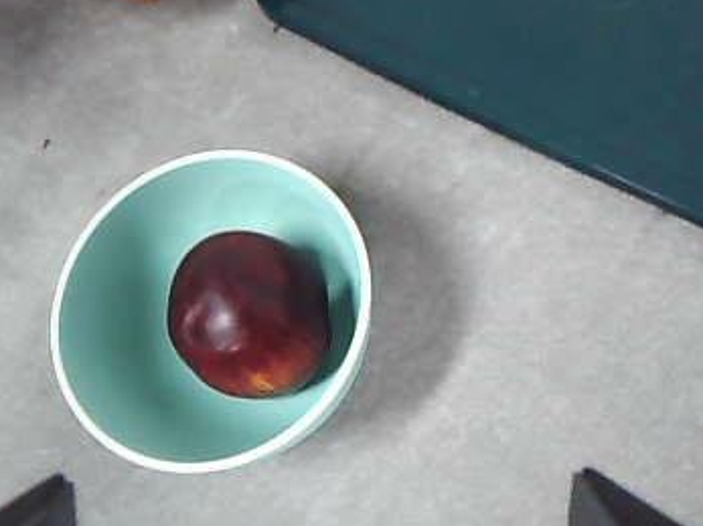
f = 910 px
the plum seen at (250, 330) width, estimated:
57 millimeters
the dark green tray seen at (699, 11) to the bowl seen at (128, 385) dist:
268 millimeters
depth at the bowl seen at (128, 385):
342 millimeters
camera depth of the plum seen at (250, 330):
313 millimeters
